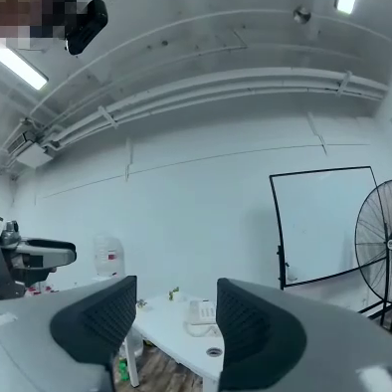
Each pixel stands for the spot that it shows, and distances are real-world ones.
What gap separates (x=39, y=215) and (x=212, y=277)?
11.216 feet

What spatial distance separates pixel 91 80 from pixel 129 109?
113.1 cm

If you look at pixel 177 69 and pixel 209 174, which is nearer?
pixel 209 174

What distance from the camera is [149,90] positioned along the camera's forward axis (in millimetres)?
1366

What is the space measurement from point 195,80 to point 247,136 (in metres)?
0.826

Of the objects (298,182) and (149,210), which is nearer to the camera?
(298,182)

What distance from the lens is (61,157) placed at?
7.720 feet

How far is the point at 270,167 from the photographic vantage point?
5.040 feet

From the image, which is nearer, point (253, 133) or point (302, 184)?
point (302, 184)

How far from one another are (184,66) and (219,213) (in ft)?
7.198

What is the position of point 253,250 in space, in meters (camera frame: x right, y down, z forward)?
(0.549, 0.503, 1.344)

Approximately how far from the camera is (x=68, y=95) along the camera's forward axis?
1.714m

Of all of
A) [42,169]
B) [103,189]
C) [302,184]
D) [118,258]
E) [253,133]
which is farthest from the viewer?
[42,169]

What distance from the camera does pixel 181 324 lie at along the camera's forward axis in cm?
66.4

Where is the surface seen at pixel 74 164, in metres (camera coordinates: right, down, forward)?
(-2.126, -0.599, 2.162)

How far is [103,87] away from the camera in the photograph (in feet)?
5.147

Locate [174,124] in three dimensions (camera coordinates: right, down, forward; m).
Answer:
(-0.273, -0.970, 1.939)

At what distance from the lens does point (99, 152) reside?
208.9cm

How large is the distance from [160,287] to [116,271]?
0.537m

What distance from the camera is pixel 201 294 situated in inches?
51.18

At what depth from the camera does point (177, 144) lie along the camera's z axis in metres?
1.829

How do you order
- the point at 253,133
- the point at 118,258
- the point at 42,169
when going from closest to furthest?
1. the point at 118,258
2. the point at 253,133
3. the point at 42,169

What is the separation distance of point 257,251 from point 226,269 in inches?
13.23
